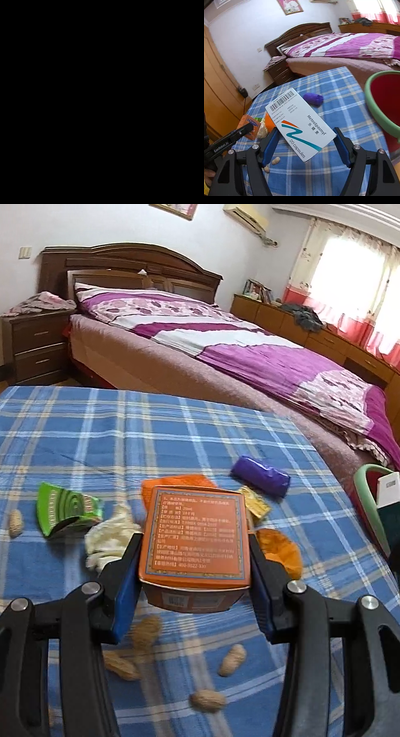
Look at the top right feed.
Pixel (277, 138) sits 0.103 m from the camera.
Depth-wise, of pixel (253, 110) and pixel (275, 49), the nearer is pixel (253, 110).
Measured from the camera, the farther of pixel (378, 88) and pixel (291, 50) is pixel (291, 50).
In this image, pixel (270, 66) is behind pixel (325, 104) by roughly 1.370 m.
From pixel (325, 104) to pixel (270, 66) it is 1.647 m.
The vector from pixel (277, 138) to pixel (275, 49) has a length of 2.133 m.
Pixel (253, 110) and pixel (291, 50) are 1.617 m apart.
